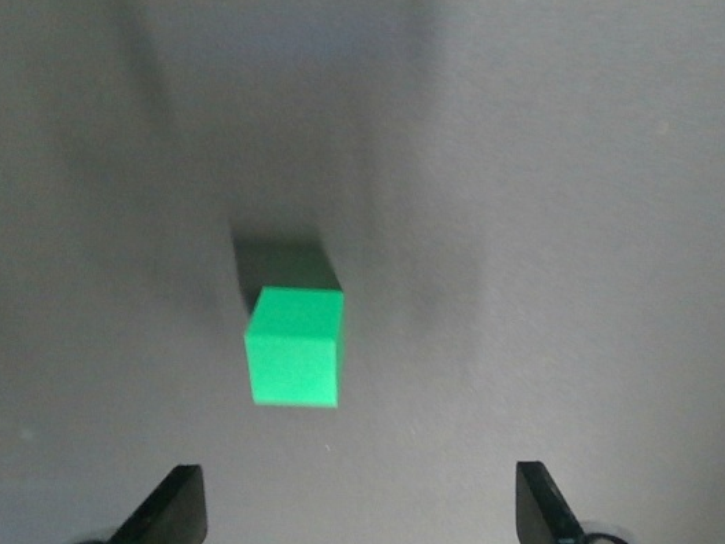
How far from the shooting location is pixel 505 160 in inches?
7.59

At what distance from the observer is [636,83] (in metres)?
0.175

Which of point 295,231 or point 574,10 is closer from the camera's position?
point 574,10

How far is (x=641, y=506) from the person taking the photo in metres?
0.289

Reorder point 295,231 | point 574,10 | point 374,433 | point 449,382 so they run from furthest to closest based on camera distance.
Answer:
point 374,433 → point 449,382 → point 295,231 → point 574,10

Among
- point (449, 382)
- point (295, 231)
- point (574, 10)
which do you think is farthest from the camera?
point (449, 382)

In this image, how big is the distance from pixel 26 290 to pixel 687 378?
0.301 metres

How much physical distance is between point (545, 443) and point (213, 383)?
0.170m

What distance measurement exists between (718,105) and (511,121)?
71mm

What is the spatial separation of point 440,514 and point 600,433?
0.105m

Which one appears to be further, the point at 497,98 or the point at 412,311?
the point at 412,311

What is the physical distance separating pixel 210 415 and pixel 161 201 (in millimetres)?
116

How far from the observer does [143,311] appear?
23.8cm

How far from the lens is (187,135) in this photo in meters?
0.197

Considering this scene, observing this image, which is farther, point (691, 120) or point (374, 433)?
point (374, 433)

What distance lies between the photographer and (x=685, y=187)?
19.2 cm

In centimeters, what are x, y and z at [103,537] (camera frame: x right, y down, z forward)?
(-15.6, 16.1, 32.2)

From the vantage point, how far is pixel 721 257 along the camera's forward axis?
0.206 meters

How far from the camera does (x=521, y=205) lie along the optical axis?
0.201 metres

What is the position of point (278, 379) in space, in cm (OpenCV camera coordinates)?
(-3.3, 4.2, 20.8)

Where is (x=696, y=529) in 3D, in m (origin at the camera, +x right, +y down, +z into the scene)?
(0.200, 0.154, 0.297)

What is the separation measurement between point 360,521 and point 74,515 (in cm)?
17.1

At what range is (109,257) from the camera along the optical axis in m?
0.225
